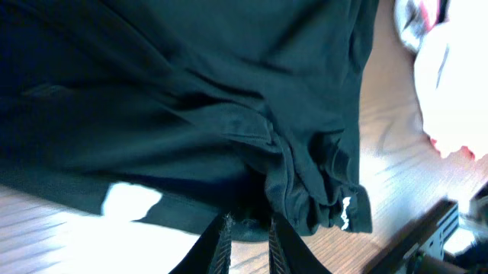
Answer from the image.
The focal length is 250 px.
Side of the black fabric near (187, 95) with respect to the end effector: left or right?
left
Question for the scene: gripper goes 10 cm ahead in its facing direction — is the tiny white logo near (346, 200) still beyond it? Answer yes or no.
yes
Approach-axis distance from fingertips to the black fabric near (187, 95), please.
~10.7 cm
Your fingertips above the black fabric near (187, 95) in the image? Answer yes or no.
no
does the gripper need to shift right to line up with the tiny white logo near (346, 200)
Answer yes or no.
yes
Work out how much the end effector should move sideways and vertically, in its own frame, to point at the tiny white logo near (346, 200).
right 11.6 cm and down 11.8 cm
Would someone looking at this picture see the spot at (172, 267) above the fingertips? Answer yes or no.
no
